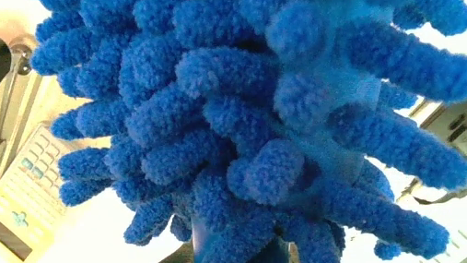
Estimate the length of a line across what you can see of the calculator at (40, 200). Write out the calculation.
True size ≈ 7.4 cm
Edges: (2, 175), (63, 216)
Size in pixels = √((63 − 2)² + (216 − 175)²) = 73 px
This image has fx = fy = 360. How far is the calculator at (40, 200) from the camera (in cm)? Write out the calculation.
Distance from the camera = focal length × true size ÷ size in pixels = 360 × 7.4 ÷ 73 = 36.5 cm
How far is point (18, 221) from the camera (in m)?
0.375
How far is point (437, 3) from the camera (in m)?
0.062
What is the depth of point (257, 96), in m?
0.062
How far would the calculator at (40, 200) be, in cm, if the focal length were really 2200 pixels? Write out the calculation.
Distance from the camera = focal length × true size ÷ size in pixels = 2200 × 7.4 ÷ 73 = 223.0 cm
